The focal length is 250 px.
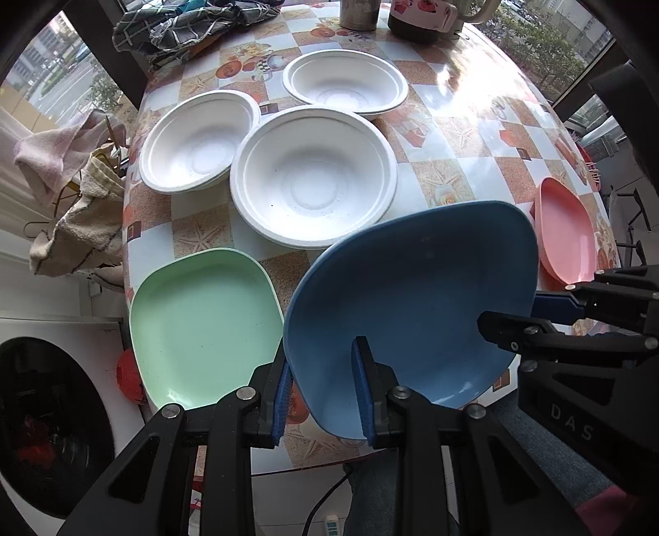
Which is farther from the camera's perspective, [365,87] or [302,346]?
[365,87]

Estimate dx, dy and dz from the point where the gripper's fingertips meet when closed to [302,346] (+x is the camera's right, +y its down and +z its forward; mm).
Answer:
(-9, -8, -29)

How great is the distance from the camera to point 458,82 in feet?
0.864

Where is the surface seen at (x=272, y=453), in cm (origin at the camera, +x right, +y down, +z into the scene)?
(-4.9, 16.2, 19.3)

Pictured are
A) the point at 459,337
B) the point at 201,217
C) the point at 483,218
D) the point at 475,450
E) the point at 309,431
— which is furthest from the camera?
the point at 201,217

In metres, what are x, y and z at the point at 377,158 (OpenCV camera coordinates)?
(0.045, -0.105, 0.196)

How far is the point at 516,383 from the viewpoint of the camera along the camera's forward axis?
20.8 centimetres

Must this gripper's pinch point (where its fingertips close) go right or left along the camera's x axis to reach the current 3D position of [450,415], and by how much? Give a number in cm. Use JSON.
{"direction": "right", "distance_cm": 4.0}

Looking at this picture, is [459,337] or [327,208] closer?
[459,337]

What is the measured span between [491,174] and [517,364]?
22.5 cm

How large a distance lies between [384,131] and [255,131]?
14.5 cm

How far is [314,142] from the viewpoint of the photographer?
217 mm

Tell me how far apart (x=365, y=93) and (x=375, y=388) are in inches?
12.79

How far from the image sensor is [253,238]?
22.5 cm

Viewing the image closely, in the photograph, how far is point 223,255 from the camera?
0.657 feet

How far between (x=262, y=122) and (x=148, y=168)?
12.7cm

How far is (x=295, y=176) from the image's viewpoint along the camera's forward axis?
0.232 m

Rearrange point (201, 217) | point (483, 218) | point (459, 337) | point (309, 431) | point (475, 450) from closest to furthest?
point (475, 450), point (483, 218), point (459, 337), point (309, 431), point (201, 217)

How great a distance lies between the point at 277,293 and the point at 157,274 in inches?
4.44

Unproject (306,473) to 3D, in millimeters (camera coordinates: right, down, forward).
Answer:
(-62, 658, 681)

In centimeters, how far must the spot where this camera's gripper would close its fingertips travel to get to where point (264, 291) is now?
9.2

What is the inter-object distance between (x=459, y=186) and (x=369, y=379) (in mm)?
245

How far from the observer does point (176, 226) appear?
8.80 inches

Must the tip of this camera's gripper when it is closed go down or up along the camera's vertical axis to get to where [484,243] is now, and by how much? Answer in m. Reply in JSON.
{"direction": "up", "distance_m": 0.053}

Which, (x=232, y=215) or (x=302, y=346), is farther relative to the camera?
(x=232, y=215)

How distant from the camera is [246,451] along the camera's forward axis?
0.058 meters

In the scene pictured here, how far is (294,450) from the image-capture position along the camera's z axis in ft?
0.640
